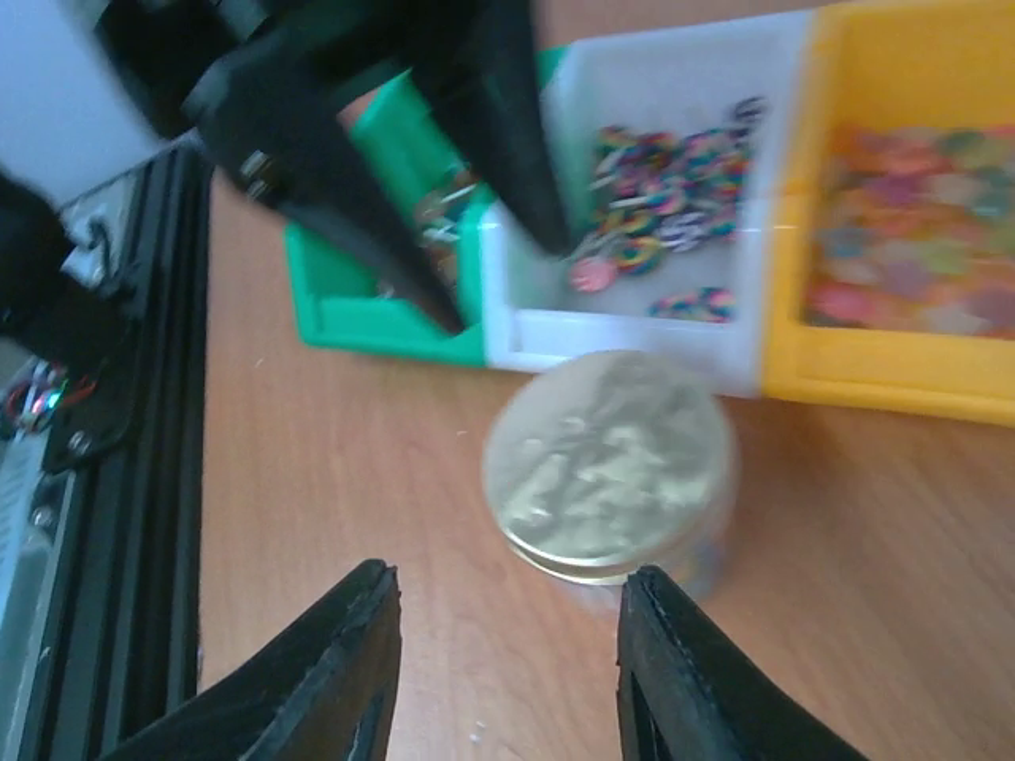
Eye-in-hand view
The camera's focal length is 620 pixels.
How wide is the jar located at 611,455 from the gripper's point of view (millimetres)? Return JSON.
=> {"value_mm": 82}
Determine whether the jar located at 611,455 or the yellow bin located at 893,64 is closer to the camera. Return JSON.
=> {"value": "jar"}
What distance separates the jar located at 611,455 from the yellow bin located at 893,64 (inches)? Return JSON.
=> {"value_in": 9.2}
